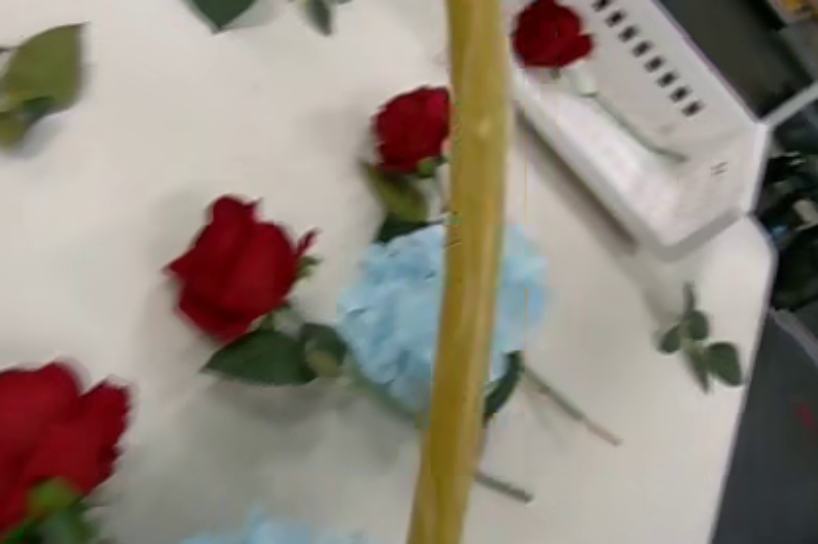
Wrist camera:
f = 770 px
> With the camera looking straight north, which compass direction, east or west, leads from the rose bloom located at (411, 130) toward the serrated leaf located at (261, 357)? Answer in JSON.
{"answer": "west"}
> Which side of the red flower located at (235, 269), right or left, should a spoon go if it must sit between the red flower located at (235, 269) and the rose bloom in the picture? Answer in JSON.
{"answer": "right"}
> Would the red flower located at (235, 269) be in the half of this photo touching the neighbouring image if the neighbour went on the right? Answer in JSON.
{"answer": "no"}
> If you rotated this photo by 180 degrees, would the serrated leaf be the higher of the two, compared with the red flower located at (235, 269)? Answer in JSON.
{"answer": "yes"}
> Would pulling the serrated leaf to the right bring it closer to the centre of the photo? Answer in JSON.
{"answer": "yes"}
